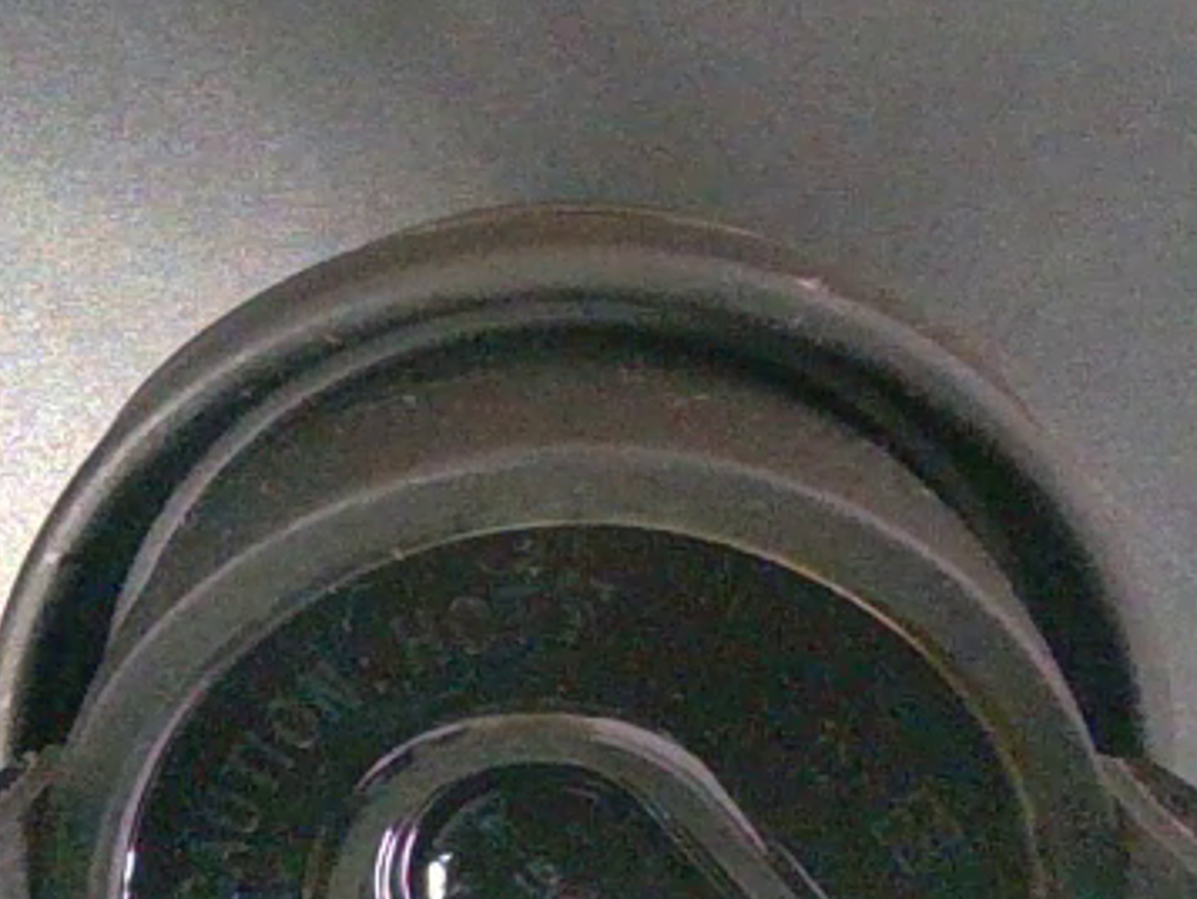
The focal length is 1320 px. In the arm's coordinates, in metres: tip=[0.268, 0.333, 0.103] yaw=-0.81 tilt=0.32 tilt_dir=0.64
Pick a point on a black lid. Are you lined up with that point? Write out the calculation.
Black lid: at (588, 672)
Where the gripper would land: (577, 830)
Offset right in the picture ≈ 0.000 m
Offset up in the picture ≈ 0.017 m
Picture right, in the arm's axes = (cos(yaw), sin(yaw)) = (cos(-0.81), sin(-0.81)) = (0.689, -0.724)
Picture up, in the arm's axes = (-sin(yaw), cos(yaw)) = (0.724, 0.689)
Move = offset right * picture right + offset up * picture up = 0.000 * (0.689, -0.724) + 0.017 * (0.724, 0.689) = (0.012, 0.012) m
Target = tip + move = (0.268, 0.333) + (0.012, 0.012) = (0.280, 0.345) m
Length of the move = sqrt(0.012^2 + 0.012^2) = 0.017 m
Lined up (within 0.02 m)? 0.017 < 0.02, so yes
